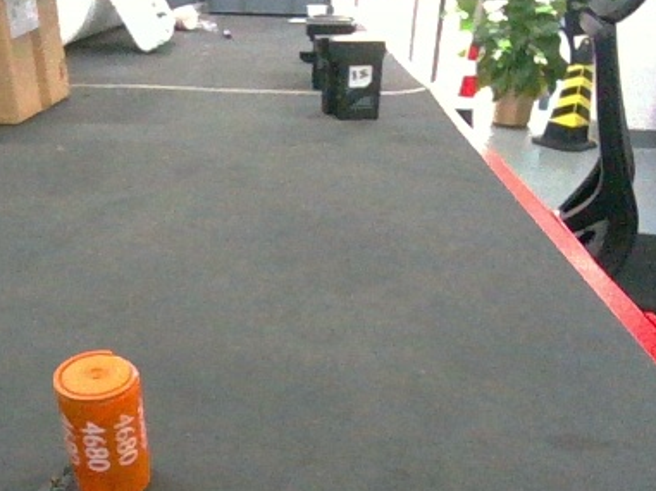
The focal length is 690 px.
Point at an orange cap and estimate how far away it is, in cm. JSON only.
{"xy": [100, 426], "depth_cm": 36.8}
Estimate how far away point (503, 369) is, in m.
0.540
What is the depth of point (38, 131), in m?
1.128
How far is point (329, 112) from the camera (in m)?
1.270
